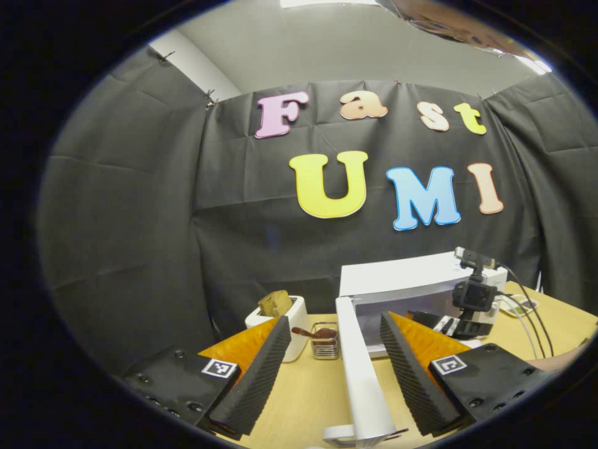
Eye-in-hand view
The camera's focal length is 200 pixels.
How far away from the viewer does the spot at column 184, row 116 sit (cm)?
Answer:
~78.4 centimeters
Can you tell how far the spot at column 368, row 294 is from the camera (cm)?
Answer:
~38.0 centimeters
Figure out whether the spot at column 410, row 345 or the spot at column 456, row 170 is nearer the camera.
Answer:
the spot at column 410, row 345
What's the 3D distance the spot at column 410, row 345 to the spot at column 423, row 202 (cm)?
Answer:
~85.3 centimeters
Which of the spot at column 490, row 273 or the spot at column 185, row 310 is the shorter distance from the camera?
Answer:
the spot at column 490, row 273
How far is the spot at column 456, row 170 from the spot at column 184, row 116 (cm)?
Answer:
~146.4 centimeters
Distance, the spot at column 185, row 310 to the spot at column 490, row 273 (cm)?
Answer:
~106.6 centimeters
